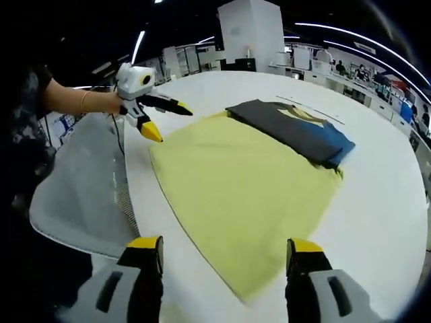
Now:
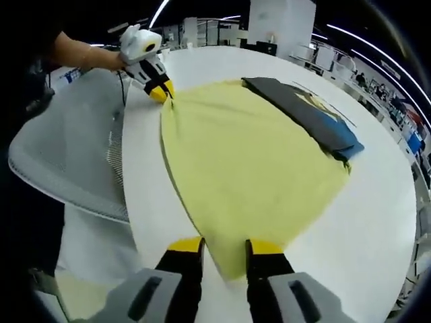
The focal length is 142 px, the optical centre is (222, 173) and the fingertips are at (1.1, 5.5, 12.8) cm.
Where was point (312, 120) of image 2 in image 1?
[298, 135]
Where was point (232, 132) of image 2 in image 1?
[224, 169]
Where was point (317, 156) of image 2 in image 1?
[306, 171]
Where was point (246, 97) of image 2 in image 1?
[233, 128]
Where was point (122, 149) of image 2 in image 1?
[129, 192]
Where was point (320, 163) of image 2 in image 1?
[310, 178]
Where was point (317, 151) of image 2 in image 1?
[306, 166]
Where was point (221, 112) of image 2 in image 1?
[212, 151]
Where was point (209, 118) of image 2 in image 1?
[202, 159]
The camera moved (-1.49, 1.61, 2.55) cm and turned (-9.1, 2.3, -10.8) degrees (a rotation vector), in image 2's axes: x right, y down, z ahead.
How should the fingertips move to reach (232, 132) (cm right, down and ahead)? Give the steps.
Match in image 1: (224, 169)
Lens distortion: too large to triangulate
Depth by eye ≈ 19.8 cm
Right of the camera ≈ 1.4 cm
Down from the camera ≈ -6.0 cm
From the fingertips = (right, down, depth) - fingertips = (1.4, -6.0, 19.8) - (1.1, 5.5, 12.8) = (0.3, -11.5, 7.0) cm
Would closing now pinch that exact spot? no
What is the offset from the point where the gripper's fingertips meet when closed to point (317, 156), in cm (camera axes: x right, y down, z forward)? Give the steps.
Match in image 1: (306, 171)
Lens distortion: too large to triangulate
Depth by eye ≈ 18.0 cm
Right of the camera ≈ 14.4 cm
Down from the camera ≈ -2.6 cm
From the fingertips = (right, down, depth) - fingertips = (14.4, -2.6, 18.0) - (1.1, 5.5, 12.8) = (13.3, -8.1, 5.2) cm
Would closing now pinch that exact spot? no
